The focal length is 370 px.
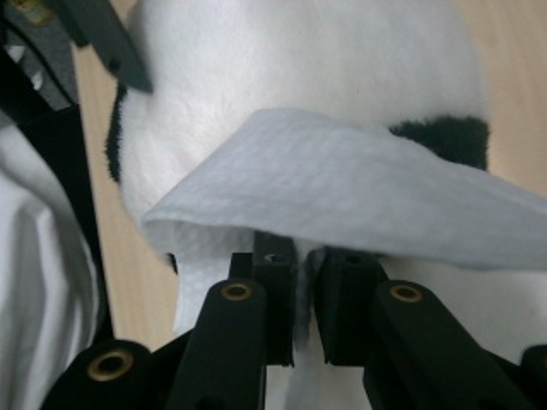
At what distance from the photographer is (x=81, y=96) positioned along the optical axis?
9.37 inches

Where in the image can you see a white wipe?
(378, 195)

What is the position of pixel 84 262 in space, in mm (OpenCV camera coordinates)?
(-158, 48, 303)

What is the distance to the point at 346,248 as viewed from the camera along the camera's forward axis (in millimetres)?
83

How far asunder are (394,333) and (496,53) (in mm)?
224

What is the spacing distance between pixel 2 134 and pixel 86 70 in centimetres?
15.4

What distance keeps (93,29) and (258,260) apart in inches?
3.03

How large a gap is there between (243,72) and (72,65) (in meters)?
1.109

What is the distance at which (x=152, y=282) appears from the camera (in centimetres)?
21.2

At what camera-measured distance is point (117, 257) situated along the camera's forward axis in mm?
216

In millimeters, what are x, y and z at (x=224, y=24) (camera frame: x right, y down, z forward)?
(-16, -58, 119)

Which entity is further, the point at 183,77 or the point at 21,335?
the point at 21,335

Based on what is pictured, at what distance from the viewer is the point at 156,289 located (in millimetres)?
211

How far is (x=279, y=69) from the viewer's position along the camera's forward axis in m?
0.120

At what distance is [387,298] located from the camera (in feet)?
0.226

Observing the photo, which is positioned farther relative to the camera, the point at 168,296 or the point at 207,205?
the point at 168,296

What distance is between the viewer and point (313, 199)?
0.279 feet

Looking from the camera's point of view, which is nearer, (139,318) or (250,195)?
(250,195)
